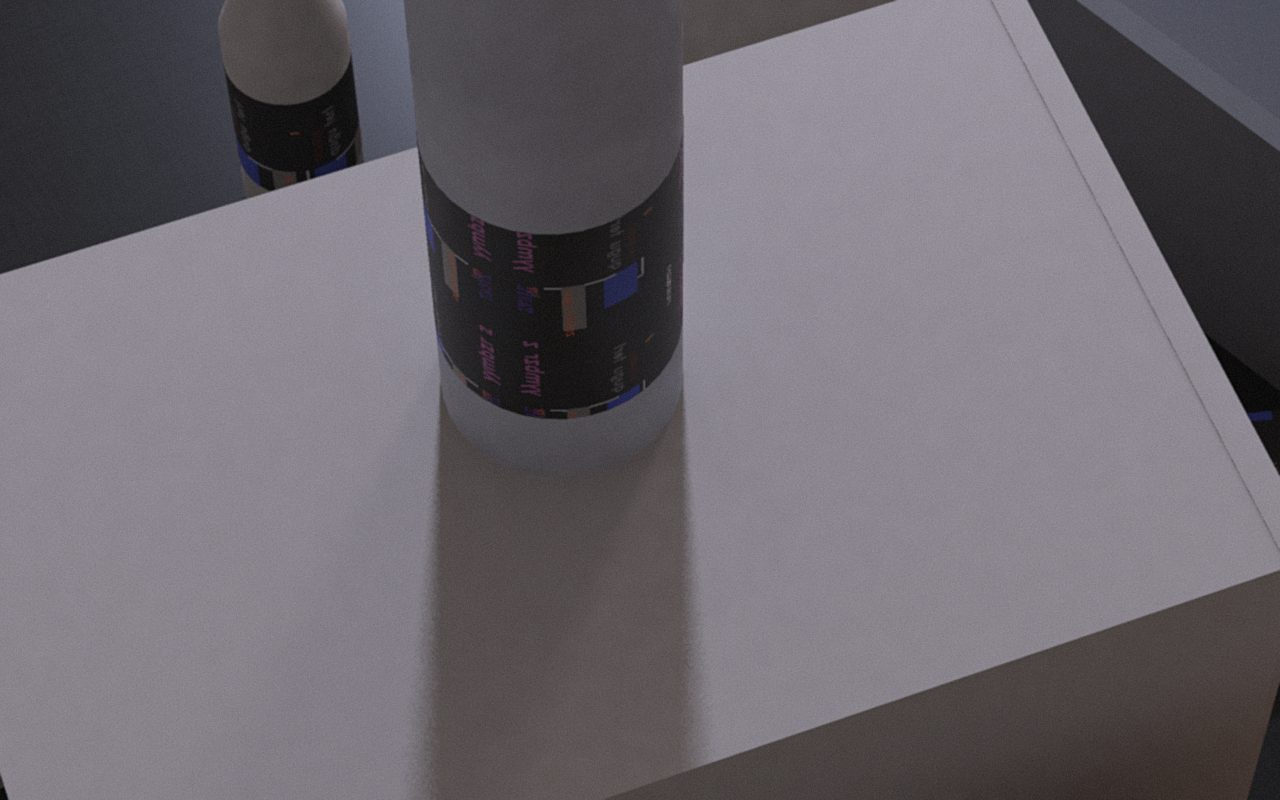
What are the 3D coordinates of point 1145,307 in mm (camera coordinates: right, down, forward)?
(185, -34, 1449)

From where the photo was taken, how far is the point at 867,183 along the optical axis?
1.48 m

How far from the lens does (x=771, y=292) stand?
1454 mm

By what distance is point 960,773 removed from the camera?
56.57 inches

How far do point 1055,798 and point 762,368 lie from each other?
0.20 metres

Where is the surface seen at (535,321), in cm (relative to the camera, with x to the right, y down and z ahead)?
(-3.5, -2.6, 132.6)

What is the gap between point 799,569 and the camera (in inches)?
54.83

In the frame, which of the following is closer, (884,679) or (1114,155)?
(884,679)

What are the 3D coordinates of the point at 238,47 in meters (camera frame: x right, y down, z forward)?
(-0.185, -0.162, 1.823)

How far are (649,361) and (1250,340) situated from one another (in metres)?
0.58

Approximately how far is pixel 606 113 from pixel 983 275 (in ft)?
0.87

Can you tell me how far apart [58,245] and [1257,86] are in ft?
1.97

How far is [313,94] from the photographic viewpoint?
1.84m

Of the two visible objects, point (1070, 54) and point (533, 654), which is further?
point (1070, 54)

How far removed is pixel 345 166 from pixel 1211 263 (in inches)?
16.36

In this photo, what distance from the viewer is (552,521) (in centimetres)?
140.4

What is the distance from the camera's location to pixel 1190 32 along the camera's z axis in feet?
6.56

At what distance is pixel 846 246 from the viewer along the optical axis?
1.46 m

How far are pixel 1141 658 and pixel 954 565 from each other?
7.8 cm

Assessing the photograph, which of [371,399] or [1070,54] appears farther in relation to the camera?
[1070,54]

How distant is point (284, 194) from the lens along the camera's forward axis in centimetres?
147.9
